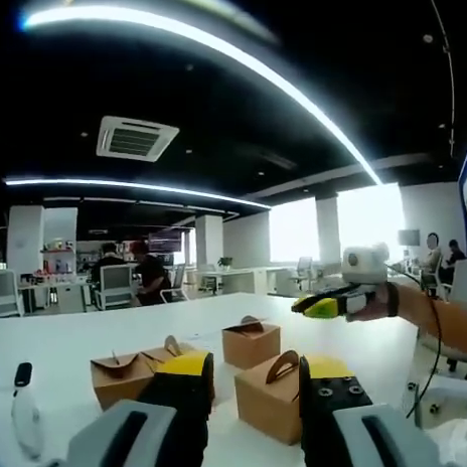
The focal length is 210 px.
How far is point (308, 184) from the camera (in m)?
4.425
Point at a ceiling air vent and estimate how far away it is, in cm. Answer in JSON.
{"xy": [126, 138], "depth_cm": 182.9}
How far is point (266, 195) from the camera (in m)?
5.190
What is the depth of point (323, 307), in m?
0.275
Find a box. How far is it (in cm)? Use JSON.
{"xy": [251, 342], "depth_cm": 40.4}
